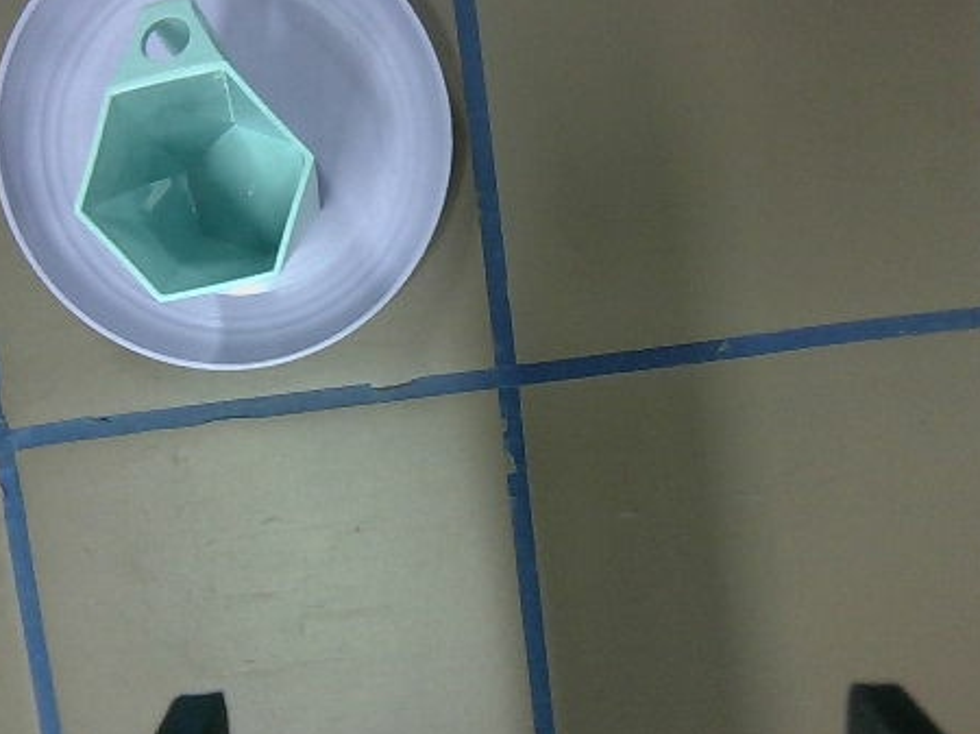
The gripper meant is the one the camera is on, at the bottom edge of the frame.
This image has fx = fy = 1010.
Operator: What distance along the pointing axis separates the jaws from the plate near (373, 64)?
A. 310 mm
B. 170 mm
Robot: A
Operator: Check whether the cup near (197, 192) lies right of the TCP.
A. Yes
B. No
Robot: B
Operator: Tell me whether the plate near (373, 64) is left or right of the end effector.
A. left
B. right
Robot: A
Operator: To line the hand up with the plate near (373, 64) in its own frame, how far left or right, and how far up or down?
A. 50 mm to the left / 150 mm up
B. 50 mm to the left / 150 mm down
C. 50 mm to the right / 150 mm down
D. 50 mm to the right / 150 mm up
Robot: A
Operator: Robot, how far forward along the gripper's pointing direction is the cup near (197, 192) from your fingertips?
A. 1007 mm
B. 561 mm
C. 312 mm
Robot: C
